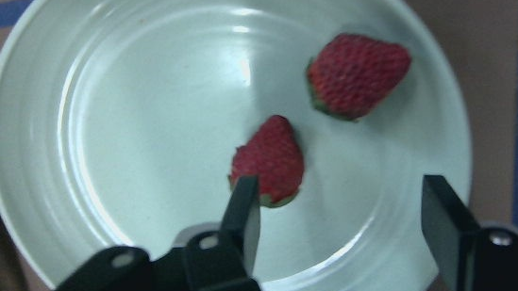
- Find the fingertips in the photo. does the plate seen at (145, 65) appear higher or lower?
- In the photo, the plate seen at (145, 65) appears higher than the fingertips.
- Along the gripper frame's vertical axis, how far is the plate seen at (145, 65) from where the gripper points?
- Shift 4.4 centimeters up.
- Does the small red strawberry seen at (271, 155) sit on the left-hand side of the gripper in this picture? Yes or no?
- yes
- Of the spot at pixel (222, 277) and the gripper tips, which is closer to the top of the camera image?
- The gripper tips are closer to the top edge than the spot at pixel (222, 277).
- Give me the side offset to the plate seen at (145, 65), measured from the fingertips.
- Roughly 8.0 centimeters to the left.
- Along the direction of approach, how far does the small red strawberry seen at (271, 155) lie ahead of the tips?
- 1.3 centimeters ahead.
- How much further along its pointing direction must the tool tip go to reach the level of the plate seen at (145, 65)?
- 3.1 centimeters forward.
